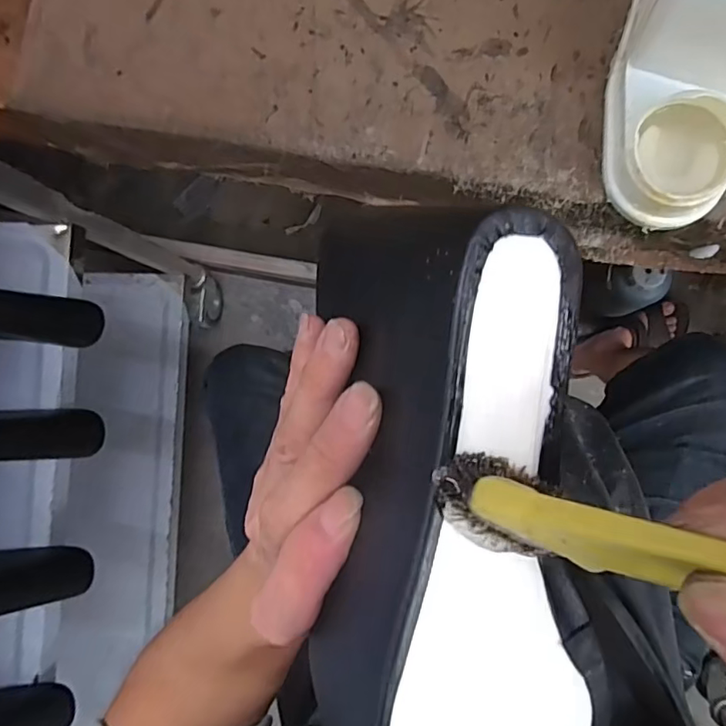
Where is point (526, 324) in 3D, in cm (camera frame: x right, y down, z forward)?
(4.4, -1.0, 13.9)

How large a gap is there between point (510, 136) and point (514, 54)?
63 millimetres

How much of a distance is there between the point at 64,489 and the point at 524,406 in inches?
27.21

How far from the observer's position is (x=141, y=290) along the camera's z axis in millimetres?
967

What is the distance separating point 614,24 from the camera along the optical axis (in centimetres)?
37.0

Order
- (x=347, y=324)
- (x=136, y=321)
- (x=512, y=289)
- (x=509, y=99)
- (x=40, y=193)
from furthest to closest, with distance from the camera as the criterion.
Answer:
(x=136, y=321), (x=40, y=193), (x=509, y=99), (x=347, y=324), (x=512, y=289)

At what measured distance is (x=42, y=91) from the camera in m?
0.438

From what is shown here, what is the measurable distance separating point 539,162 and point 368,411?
0.294 meters

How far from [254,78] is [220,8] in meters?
0.062

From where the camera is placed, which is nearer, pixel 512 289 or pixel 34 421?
pixel 512 289

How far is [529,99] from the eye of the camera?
1.241 feet

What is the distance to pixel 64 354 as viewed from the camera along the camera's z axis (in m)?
0.691

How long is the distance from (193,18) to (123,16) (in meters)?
0.052

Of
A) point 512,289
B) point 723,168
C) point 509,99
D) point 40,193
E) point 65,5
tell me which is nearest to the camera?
point 512,289

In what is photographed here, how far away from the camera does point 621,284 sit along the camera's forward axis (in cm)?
80.5

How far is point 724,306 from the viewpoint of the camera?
3.180ft

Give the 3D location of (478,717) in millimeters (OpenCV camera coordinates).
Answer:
(33, 96, 149)

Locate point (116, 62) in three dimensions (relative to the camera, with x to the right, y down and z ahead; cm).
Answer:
(-17.6, -22.2, 42.5)

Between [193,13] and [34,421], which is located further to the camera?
[34,421]

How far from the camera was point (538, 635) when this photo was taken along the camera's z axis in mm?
149

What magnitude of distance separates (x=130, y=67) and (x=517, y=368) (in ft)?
1.359

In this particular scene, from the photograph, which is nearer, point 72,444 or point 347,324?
point 347,324

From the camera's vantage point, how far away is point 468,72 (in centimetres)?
38.8
